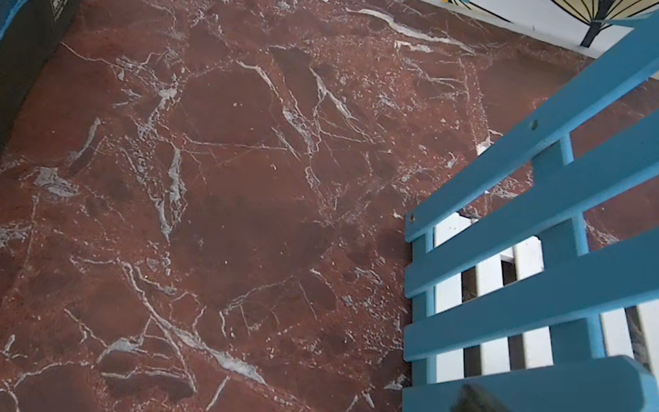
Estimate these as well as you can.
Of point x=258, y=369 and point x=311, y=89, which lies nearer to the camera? point x=258, y=369
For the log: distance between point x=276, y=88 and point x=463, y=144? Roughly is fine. 17 centimetres
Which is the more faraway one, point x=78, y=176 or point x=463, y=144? point x=463, y=144
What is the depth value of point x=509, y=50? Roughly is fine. 50 centimetres
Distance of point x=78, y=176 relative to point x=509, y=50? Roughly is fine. 43 centimetres
